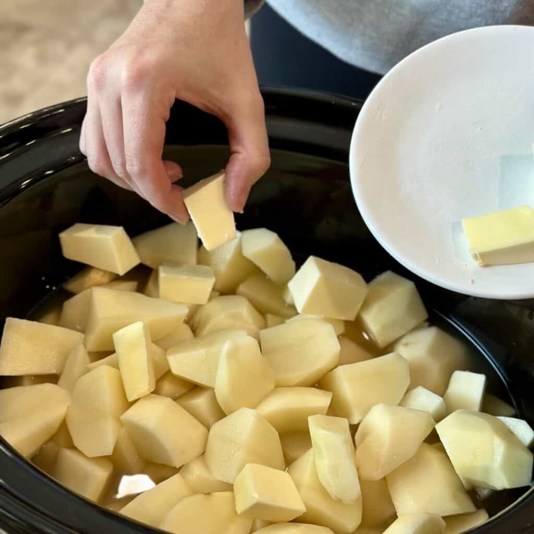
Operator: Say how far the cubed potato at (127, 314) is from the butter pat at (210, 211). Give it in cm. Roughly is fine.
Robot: The distance is about 9cm.
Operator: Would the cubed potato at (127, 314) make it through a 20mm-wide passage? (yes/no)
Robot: No
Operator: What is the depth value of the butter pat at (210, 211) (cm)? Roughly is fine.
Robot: The camera is 55cm from the butter pat at (210, 211).
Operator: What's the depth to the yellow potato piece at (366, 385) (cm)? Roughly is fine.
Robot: I'd say 57cm.
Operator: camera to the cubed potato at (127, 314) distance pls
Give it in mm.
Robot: I'd estimate 590mm.
